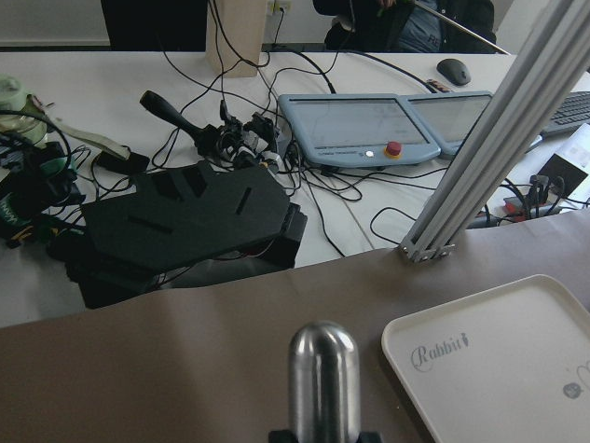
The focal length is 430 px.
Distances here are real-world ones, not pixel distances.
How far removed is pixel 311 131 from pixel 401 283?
1.321 feet

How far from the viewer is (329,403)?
0.138m

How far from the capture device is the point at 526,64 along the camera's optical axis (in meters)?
0.388

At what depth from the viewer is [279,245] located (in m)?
0.583

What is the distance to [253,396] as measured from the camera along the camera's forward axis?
16.27 inches

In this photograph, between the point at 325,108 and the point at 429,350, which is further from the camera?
the point at 325,108

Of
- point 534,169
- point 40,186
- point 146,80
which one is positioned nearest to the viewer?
point 40,186

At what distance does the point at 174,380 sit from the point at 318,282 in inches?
7.68

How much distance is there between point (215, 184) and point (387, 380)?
31.2cm

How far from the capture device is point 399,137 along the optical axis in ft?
2.922

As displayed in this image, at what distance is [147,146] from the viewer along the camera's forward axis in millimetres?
762

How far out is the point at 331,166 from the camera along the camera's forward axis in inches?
32.41

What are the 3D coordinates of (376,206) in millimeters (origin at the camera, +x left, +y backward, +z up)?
(-146, -782, 27)

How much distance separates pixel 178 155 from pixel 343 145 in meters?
0.307

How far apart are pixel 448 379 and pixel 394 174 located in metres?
0.466

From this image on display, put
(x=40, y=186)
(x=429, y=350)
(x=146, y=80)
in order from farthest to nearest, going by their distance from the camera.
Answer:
(x=146, y=80) → (x=40, y=186) → (x=429, y=350)

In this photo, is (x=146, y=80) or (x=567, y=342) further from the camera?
(x=146, y=80)

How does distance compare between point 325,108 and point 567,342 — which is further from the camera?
point 325,108

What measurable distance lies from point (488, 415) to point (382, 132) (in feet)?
1.909

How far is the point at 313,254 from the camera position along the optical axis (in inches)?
26.71

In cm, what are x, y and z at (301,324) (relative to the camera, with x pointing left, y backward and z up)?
(-0.7, -47.5, -11.3)

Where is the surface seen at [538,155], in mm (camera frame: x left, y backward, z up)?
(-569, -1014, 155)

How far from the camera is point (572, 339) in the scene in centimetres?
54.5
